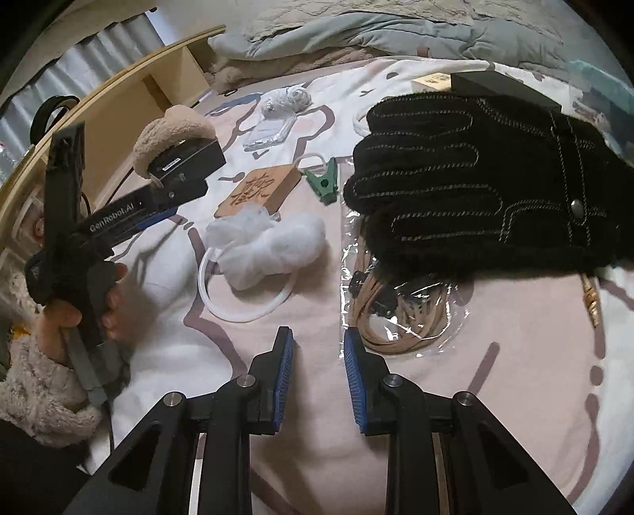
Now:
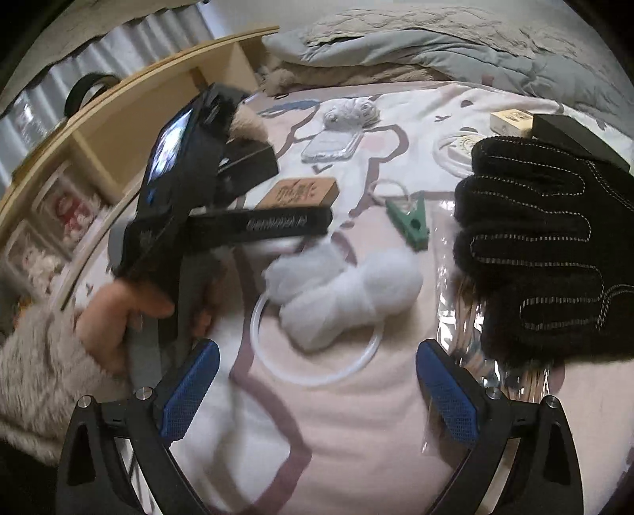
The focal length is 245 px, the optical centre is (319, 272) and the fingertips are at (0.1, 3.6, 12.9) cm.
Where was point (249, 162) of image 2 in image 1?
[198, 157]
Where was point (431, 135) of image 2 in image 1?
[354, 109]
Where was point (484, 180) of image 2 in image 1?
[375, 136]
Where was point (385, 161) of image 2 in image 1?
[311, 138]
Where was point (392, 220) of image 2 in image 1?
[310, 184]
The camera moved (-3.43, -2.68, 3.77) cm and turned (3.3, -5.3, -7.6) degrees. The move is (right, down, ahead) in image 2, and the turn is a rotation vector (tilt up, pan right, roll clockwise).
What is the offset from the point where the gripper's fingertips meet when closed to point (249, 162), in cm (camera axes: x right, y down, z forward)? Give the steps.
In image 1: (198, 157)
Lens distortion: too large to triangulate
Depth by eye ≈ 26.8 cm
Right of the camera ≈ -8.5 cm
Down from the camera ≈ -13.5 cm
Offset = (right, down, depth) - fingertips = (-8.5, -13.5, 26.8) - (0.1, 3.6, 12.9) = (-8.6, -17.1, 13.9) cm
Between the fingers? no
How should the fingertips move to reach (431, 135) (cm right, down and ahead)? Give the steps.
In image 1: (354, 109)
Lens distortion: too large to triangulate
Depth by eye ≈ 23.2 cm
Right of the camera ≈ 13.1 cm
Down from the camera ≈ -16.1 cm
Offset = (right, down, depth) - fingertips = (13.1, -16.1, 23.2) - (0.1, 3.6, 12.9) = (13.0, -19.7, 10.3) cm
Between the fingers? no
